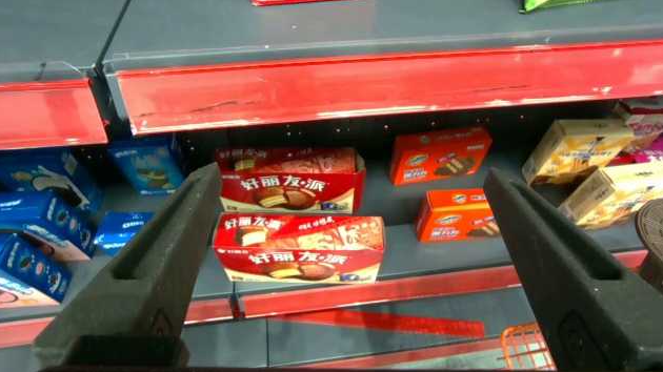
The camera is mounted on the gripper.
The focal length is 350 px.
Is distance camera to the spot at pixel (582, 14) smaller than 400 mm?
Yes.

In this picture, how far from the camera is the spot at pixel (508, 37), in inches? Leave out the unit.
9.4

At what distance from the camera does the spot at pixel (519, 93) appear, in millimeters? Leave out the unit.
269

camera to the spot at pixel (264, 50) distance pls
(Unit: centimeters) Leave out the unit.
22.9

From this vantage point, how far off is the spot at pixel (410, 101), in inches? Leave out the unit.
10.3

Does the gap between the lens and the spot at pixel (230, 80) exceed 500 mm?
No.

